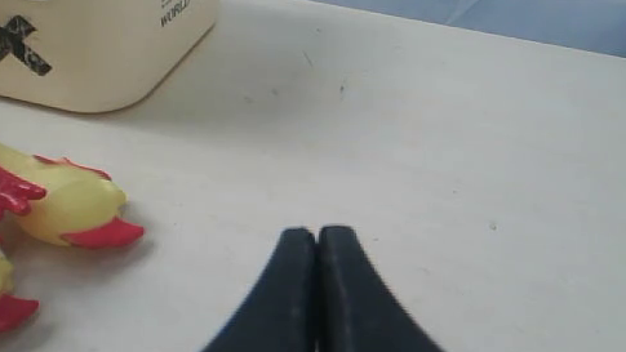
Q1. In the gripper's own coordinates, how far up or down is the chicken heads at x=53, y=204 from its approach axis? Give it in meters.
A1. 0.090 down

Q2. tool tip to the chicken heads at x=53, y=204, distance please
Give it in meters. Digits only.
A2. 0.247

